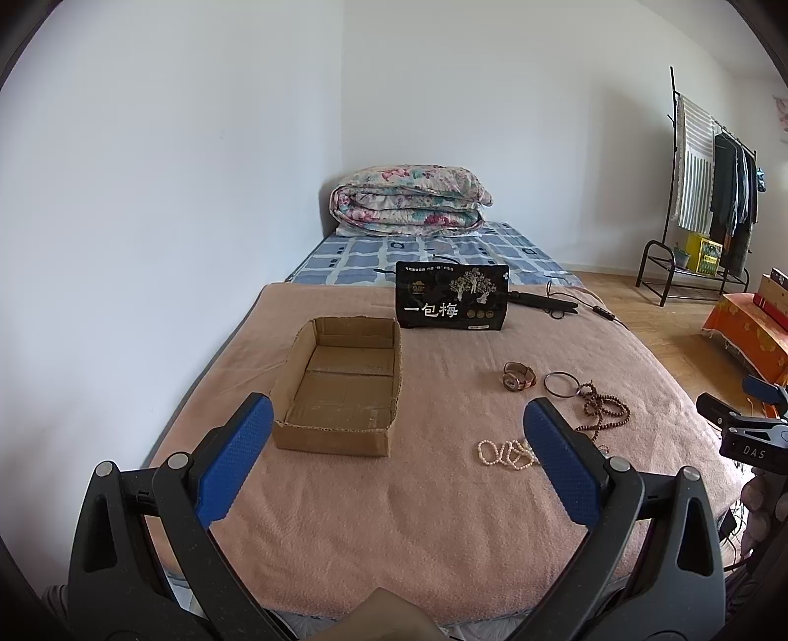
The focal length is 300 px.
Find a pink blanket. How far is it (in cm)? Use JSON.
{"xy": [466, 539], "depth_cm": 25.7}
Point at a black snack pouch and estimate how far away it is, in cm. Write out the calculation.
Pixel: (436, 295)
Endpoints: (395, 294), (507, 297)
Apparent size = sqrt((507 - 395)^2 + (297 - 294)^2) = 112 px
Real size ≈ 23.6 cm
Depth = focal length * real size / apparent size = 300 * 23.6 / 112 = 63.2 cm
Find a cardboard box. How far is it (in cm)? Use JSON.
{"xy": [335, 392], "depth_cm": 46.7}
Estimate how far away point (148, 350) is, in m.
0.358
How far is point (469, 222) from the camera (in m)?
1.371
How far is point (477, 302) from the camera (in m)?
0.620
